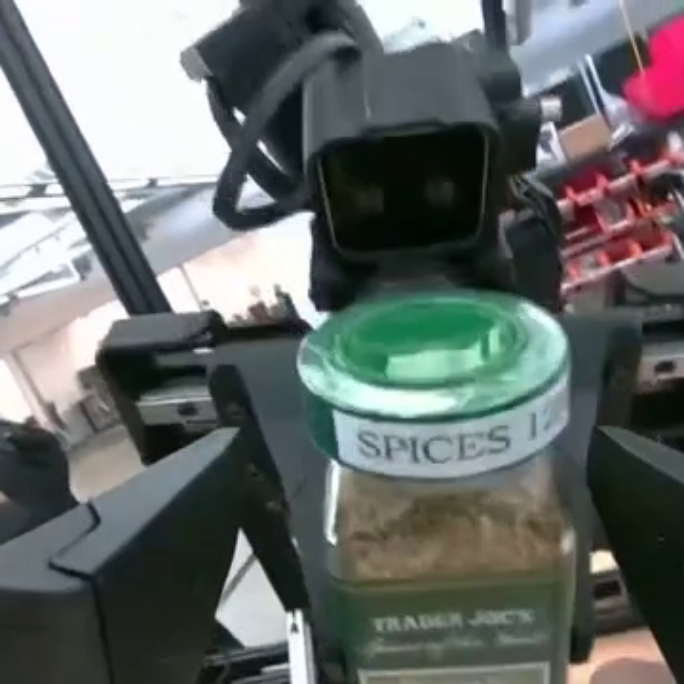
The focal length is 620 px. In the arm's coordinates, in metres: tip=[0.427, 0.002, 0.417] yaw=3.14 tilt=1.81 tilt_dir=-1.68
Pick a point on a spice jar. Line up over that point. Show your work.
Spice jar: at (432, 369)
Where the gripper would land: (415, 450)
Gap right in the picture ≈ 0.008 m
Gap up in the picture ≈ -0.010 m, after correcting for the viewing angle (in raw pixels, the point is above the landing spot)
Picture right, in the arm's axes = (cos(yaw), sin(yaw)) = (cos(3.14), sin(3.14)) = (-1.000, 0.002)
Picture up, in the arm's axes = (-sin(yaw), cos(yaw)) = (-0.002, -1.000)
Move = gap right × picture right + gap up × picture up = 0.008 × (-1.000, 0.002) + (-0.010) × (-0.002, -1.000) = (-0.008, 0.010) m
Goal = tip + move = (0.427, 0.002) + (-0.008, 0.010) = (0.419, 0.012) m
Length of the move = √((-0.008)² + 0.010²) = 0.013 m
Already lined up (within 0.02 m)? 0.013 < 0.02, so yes
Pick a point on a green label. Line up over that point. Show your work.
Green label: at (470, 633)
Where the gripper would land: (415, 450)
Gap right in the picture ≈ -0.004 m
Gap up in the picture ≈ -0.007 m
Picture right, in the arm's axes = (cos(yaw), sin(yaw)) = (cos(3.14), sin(3.14)) = (-1.000, 0.002)
Picture up, in the arm's axes = (-sin(yaw), cos(yaw)) = (-0.002, -1.000)
Move = gap right × picture right + gap up × picture up = -0.004 × (-1.000, 0.002) + (-0.007) × (-0.002, -1.000) = (0.004, 0.007) m
Goal = tip + move = (0.427, 0.002) + (0.004, 0.007) = (0.431, 0.009) m
Length of the move = √(0.004² + 0.007²) = 0.008 m
Already lined up (within 0.02 m)? 0.008 < 0.02, so yes
